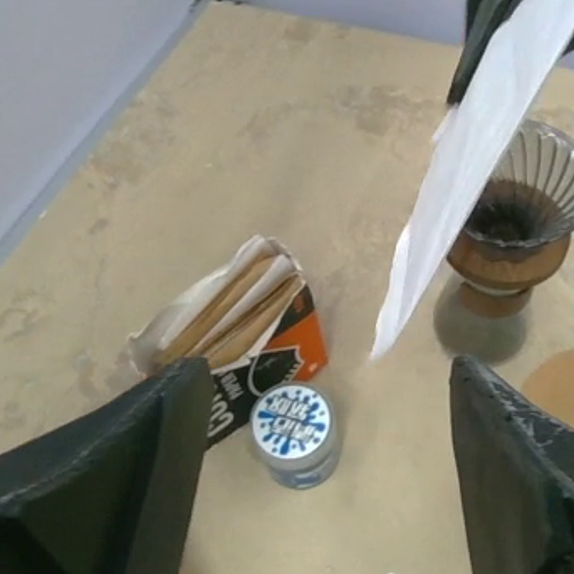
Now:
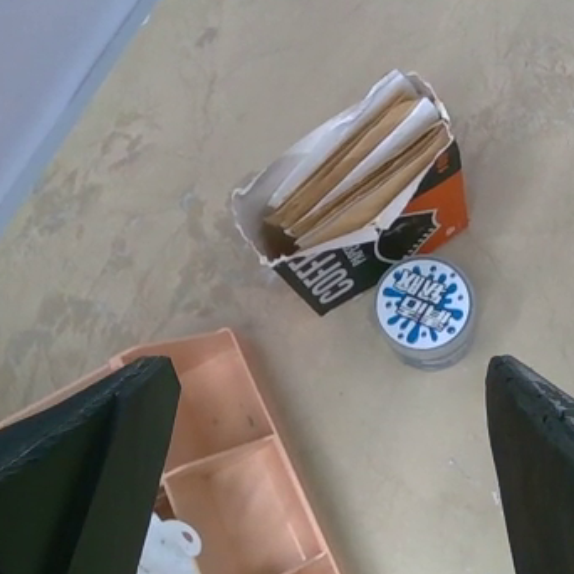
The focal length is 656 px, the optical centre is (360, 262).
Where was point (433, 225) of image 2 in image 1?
[298, 361]
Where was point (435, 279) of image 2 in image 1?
[300, 400]
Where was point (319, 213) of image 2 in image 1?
[201, 349]
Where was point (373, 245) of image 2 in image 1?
[247, 376]
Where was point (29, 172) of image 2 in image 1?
out of view
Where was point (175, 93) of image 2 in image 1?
[69, 272]
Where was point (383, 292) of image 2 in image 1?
[258, 415]
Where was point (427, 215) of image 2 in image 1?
[291, 351]
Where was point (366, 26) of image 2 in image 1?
[236, 212]
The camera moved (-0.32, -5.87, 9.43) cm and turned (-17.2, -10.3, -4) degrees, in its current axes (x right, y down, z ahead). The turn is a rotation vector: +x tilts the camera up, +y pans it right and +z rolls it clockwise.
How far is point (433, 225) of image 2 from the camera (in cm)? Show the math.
Match in image 1: (298, 361)
Lens distortion: small
With the camera's turn undone = (298, 361) rotated by (17.2, 10.3, 4) degrees = (417, 162)
Disparity in y = 162 - 225 = -63 px
Pixels from centre = 162 - 262 = -100 px
Depth = (focal length · move down - pixels from centre · move ahead) / disparity = (656 · (-5.87) - (-100) · 9.43) / (-63) = (-3850.72 - (-943)) / (-63) = -2907.72 / (-63) = 46.2 cm
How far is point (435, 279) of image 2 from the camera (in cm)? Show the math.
Match in image 1: (300, 400)
Lens distortion: small
With the camera's turn undone = (300, 400) rotated by (17.2, 10.3, 4) degrees = (417, 200)
Disparity in y = 200 - 279 = -79 px
Pixels from centre = 200 - 262 = -62 px
Depth = (focal length · move down - pixels from centre · move ahead) / disparity = (656 · (-5.87) - (-62) · 9.43) / (-79) = (-3850.72 - (-584.66)) / (-79) = -3266.06 / (-79) = 41.3 cm
